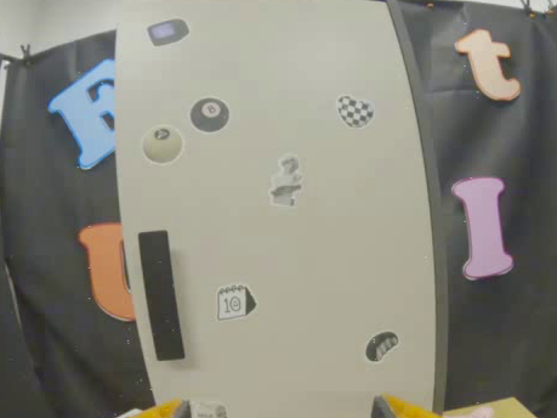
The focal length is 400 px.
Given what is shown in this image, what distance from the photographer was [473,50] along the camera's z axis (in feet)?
3.603

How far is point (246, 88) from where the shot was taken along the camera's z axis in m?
0.434

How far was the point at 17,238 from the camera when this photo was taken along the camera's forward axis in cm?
102.9

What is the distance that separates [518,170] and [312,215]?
945 millimetres

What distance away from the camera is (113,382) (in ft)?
3.310

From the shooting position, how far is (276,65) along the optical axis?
0.444m

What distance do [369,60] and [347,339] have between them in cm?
39.7

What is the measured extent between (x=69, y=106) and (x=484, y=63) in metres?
1.312

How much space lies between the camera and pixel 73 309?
1.025 meters

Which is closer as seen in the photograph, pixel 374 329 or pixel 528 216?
pixel 374 329

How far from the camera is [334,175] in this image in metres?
0.445

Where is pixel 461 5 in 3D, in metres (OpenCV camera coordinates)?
(0.632, -0.844, 1.114)

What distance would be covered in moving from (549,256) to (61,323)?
152.0 cm

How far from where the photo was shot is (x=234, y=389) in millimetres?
398

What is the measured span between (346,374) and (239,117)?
36.0 cm

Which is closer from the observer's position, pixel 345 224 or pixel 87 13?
pixel 345 224

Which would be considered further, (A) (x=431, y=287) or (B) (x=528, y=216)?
(B) (x=528, y=216)

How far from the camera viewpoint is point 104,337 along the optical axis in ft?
3.340

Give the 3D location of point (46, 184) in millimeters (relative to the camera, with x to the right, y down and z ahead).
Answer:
(-698, -109, 1064)

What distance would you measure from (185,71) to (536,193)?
3.620 feet

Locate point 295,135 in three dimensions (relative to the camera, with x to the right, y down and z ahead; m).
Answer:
(0.019, -0.095, 0.440)
